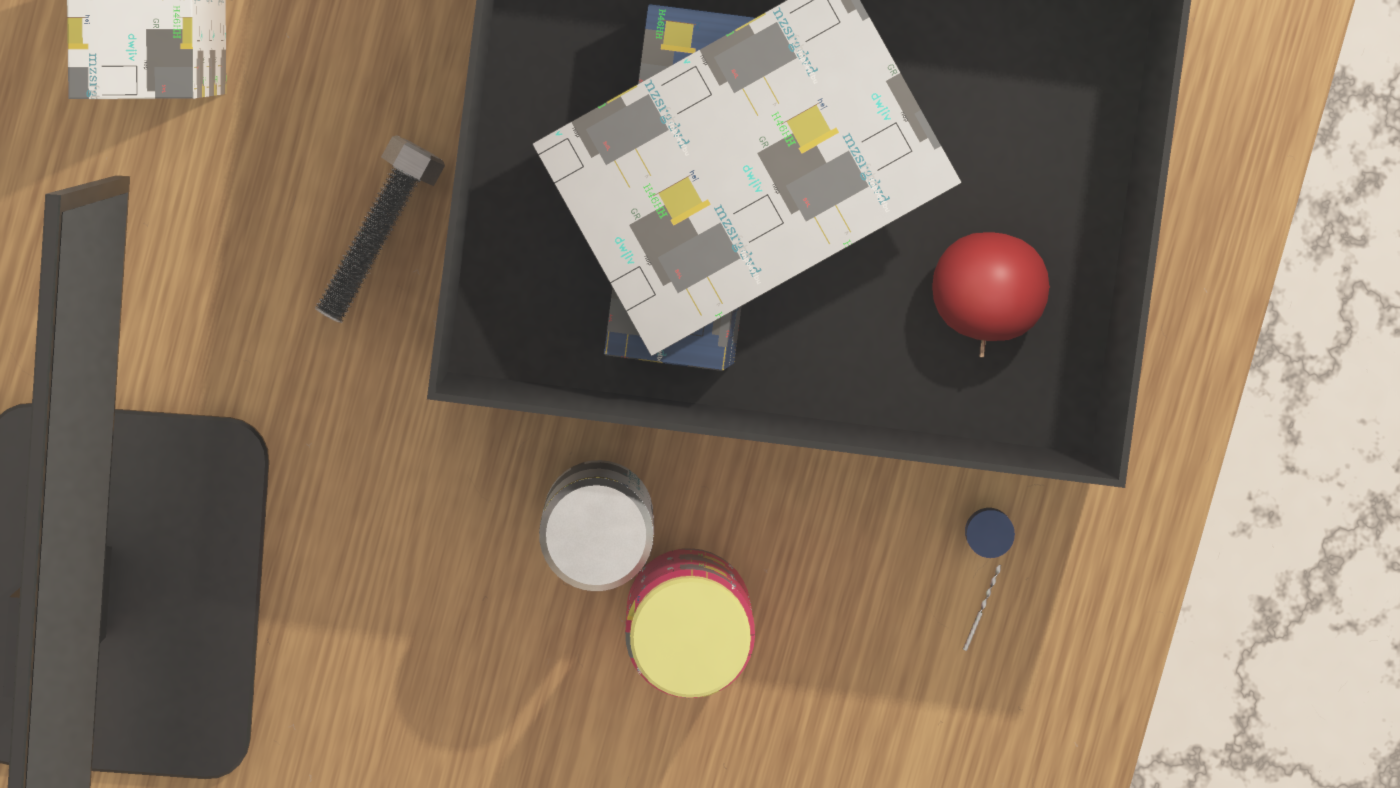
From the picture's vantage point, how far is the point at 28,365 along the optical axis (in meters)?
2.82

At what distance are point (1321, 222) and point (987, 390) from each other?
2.816ft

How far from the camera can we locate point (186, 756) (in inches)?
111.54

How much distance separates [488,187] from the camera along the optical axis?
2816 millimetres

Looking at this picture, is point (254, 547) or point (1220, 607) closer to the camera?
point (254, 547)

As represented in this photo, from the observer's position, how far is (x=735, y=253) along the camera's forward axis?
272.3 centimetres

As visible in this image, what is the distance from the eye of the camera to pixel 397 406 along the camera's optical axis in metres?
2.83

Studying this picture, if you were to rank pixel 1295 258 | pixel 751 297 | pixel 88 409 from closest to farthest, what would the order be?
pixel 88 409
pixel 751 297
pixel 1295 258

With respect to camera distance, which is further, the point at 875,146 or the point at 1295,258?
the point at 1295,258

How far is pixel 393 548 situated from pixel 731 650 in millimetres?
249

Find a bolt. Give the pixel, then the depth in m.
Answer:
[379, 222], 2.798 m

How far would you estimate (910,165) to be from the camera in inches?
106.93

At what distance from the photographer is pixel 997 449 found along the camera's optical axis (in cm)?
277.1

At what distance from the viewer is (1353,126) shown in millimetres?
3614

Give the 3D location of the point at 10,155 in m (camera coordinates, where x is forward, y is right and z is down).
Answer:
(2.814, -0.414, -0.143)

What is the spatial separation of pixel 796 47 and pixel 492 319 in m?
0.26

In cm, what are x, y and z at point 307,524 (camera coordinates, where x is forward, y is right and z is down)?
(283.3, -23.7, 7.9)

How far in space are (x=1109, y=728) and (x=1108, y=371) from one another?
22.3cm
